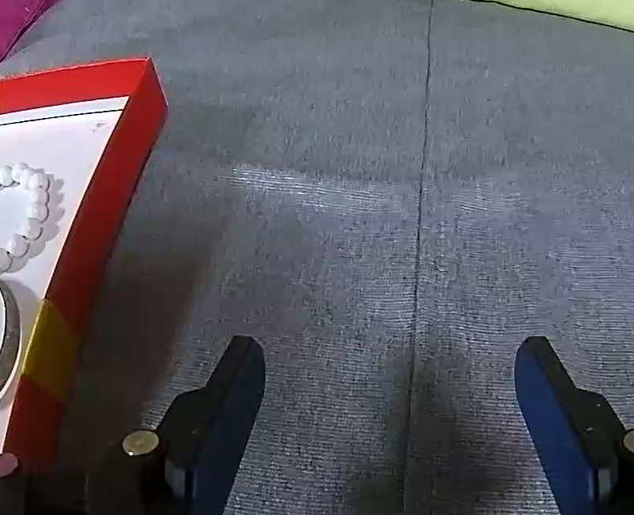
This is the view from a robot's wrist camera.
<question>depth of pixel 285,232
Reply in plain English.</question>
<answer>It's roughly 19.7 centimetres from the lens.</answer>
<question>Distance, pixel 53,47 to the grey bed @ 386,149? Reply in plain English.</question>
<answer>It's about 24.6 centimetres.</answer>
<question>What depth would a depth sensor at the camera report for pixel 235,90? Reply in plain English.</question>
<answer>Its depth is about 25.7 centimetres.</answer>
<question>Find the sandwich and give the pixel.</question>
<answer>This image doesn't seem to have a sandwich in it.</answer>
